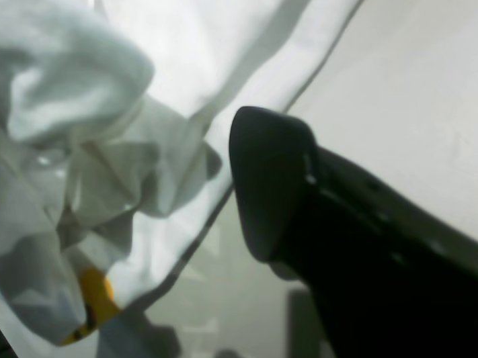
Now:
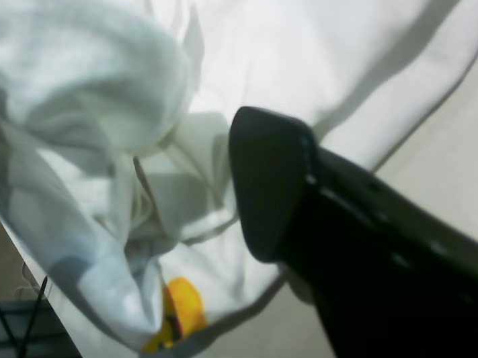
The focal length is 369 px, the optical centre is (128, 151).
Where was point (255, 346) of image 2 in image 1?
[161, 320]
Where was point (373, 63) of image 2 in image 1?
[245, 49]
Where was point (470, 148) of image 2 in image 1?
[331, 127]
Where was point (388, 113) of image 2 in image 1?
[263, 96]
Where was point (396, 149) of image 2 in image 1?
hidden
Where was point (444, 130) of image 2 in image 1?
[311, 110]
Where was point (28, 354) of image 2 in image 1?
out of view
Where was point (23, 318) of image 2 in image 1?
out of view
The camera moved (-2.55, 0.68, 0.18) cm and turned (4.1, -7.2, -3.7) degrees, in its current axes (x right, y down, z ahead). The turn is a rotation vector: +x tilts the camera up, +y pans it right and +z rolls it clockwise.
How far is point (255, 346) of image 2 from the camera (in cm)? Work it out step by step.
In image 1: (161, 320)
Lens distortion: small
With the camera's turn undone = (161, 320) rotated by (-4.1, 7.2, 3.7) degrees = (198, 360)
Disparity in x = 198 - 255 = -57 px
Pixels from centre = 198 - 128 = 70 px
Depth = (focal length * move right - pixels from centre * move ahead) / disparity = (369 * (-2.55) - 70 * 0.18) / (-57) = (-940.95 - 12.6) / (-57) = -953.55 / (-57) = 16.7 cm
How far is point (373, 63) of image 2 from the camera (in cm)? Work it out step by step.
In image 1: (245, 49)
Lens distortion: small
With the camera's turn undone = (245, 49) rotated by (-4.1, 7.2, 3.7) degrees = (302, 82)
Disparity in x = 302 - 373 = -71 px
Pixels from centre = 302 - 128 = 174 px
Depth = (focal length * move right - pixels from centre * move ahead) / disparity = (369 * (-2.55) - 174 * 0.18) / (-71) = (-940.95 - 31.32) / (-71) = -972.27 / (-71) = 13.7 cm
